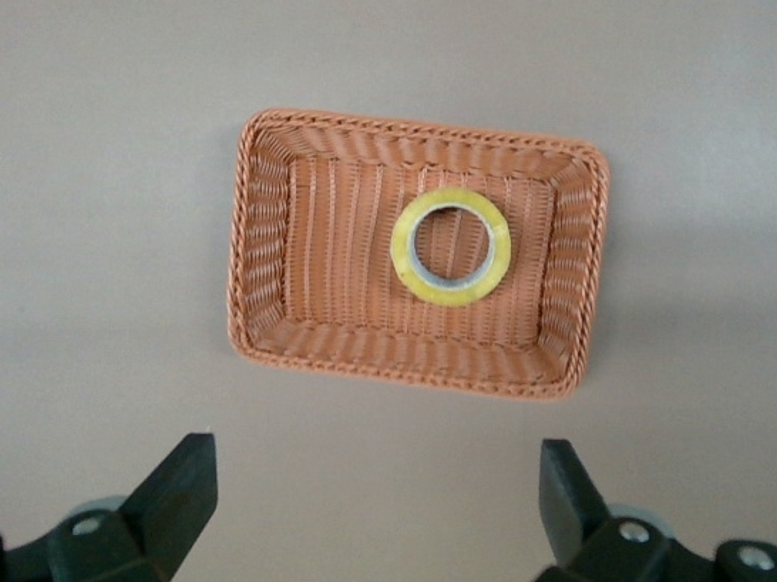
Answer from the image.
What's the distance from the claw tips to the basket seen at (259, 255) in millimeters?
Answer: 415 mm.
